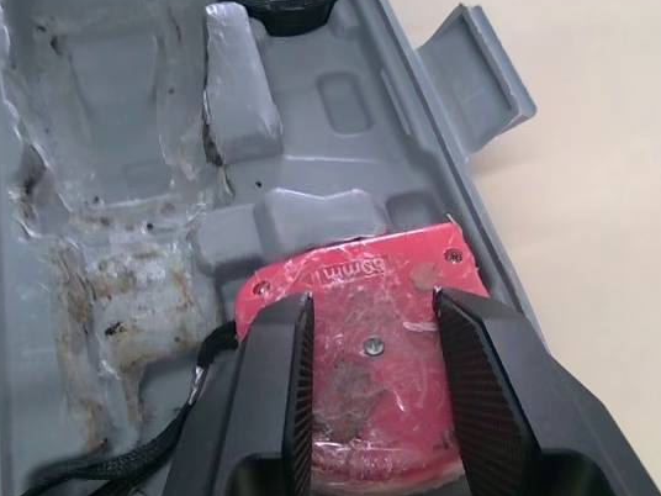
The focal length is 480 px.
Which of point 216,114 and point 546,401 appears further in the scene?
point 216,114

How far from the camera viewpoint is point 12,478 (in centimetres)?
10.0

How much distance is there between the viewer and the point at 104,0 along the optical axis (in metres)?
0.164

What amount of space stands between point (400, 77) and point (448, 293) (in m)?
0.081

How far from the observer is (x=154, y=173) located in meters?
0.138

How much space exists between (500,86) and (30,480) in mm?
143

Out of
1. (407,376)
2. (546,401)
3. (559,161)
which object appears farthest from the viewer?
(559,161)

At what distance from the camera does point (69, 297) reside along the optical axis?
0.120 meters

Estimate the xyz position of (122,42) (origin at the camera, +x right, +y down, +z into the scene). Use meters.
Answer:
(-0.067, -0.066, 0.157)

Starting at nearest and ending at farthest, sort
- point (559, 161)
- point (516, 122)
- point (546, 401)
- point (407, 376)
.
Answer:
1. point (546, 401)
2. point (407, 376)
3. point (516, 122)
4. point (559, 161)

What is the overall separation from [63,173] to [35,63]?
4.3cm

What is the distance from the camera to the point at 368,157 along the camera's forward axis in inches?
5.57

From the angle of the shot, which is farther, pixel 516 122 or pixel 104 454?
pixel 516 122

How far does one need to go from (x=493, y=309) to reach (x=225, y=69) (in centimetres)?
10.2

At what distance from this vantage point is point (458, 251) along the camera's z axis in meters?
0.114

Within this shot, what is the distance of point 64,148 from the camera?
140mm

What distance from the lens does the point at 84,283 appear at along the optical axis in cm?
12.3

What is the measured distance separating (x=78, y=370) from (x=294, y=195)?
0.067 meters

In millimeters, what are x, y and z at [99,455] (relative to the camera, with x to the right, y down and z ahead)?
(-50, 45, 102)

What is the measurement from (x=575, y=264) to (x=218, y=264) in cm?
9.8

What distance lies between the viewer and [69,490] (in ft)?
0.327

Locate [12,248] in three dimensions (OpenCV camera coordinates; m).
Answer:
(-0.081, 0.000, 0.122)

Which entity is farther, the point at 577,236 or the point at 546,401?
the point at 577,236
